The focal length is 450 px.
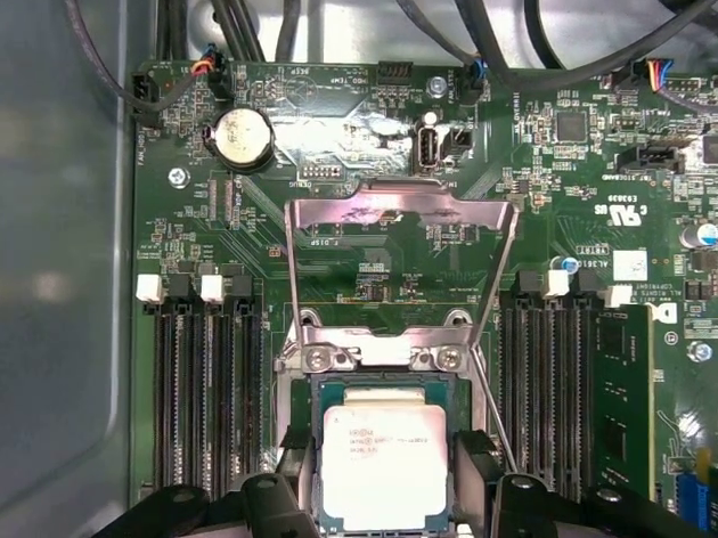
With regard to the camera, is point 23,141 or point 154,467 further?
point 154,467

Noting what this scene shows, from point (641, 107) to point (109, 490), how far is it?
0.241 metres

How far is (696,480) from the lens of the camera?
0.535 feet

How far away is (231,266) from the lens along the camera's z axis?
0.165 m

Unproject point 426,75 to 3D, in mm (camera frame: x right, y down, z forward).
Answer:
(26, -74, 172)

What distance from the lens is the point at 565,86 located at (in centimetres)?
17.4

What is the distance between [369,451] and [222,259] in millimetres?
86

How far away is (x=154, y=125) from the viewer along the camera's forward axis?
0.166 metres

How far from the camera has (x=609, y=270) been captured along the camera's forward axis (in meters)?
0.172

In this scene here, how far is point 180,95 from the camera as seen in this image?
15.4cm

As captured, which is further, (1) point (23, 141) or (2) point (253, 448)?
(2) point (253, 448)

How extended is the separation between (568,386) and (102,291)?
0.168m

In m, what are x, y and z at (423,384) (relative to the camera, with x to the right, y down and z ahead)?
(0.023, 0.041, 0.159)

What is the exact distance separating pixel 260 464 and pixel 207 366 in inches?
1.60

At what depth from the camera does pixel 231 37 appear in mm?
179

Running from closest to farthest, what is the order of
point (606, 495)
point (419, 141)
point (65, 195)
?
point (606, 495), point (65, 195), point (419, 141)

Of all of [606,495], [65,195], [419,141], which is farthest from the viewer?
[419,141]

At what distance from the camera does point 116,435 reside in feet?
0.513

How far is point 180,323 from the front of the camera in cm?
16.0

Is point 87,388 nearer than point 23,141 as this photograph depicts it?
No

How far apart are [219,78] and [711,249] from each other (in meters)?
0.196

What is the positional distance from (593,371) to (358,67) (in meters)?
0.143

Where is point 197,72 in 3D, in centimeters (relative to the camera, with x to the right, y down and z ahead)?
(-5.3, -6.5, 14.8)
